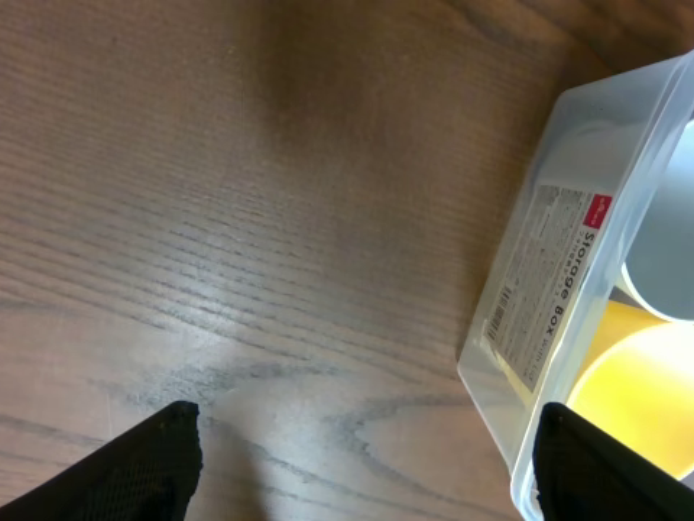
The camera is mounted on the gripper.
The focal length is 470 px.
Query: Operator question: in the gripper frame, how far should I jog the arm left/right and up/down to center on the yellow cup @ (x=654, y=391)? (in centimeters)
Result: 12.9 centimeters right, then 6.9 centimeters down
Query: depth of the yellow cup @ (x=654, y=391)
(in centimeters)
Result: approximately 20.4 centimeters
